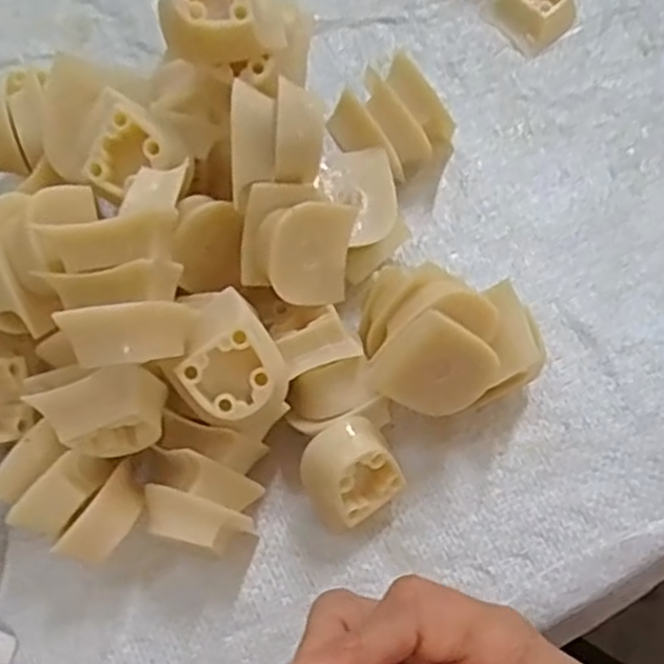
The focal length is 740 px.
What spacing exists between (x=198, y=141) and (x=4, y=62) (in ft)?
0.47

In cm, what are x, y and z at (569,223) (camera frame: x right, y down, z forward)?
(11.6, -4.8, 37.7)

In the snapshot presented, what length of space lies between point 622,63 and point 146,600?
35.9cm

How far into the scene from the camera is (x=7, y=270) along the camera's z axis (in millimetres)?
263

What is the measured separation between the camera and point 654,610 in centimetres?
99.5

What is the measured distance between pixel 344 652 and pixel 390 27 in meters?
0.35

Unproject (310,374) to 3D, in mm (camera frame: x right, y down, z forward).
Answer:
(-8, 20, 302)

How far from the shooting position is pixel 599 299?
359 millimetres

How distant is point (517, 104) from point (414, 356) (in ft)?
0.62

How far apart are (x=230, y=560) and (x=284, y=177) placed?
0.15 m

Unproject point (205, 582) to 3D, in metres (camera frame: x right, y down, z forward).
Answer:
(-0.052, 0.105, 0.293)

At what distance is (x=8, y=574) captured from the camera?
29.1 centimetres

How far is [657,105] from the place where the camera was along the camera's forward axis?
0.41 metres

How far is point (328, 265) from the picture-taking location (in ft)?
1.04

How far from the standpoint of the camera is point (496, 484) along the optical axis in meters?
0.32

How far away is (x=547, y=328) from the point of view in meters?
0.35

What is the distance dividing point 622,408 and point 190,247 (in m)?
0.20

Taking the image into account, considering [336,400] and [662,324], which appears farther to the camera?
[662,324]

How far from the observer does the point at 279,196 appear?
0.982 ft
